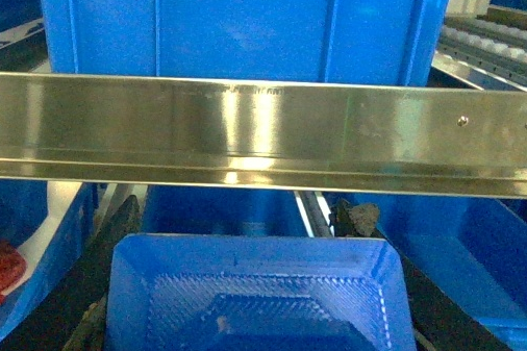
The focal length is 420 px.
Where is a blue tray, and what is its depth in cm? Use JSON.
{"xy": [192, 298], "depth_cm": 6.1}
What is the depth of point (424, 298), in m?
0.064
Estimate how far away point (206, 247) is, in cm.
6.4
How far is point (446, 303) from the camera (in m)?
0.064
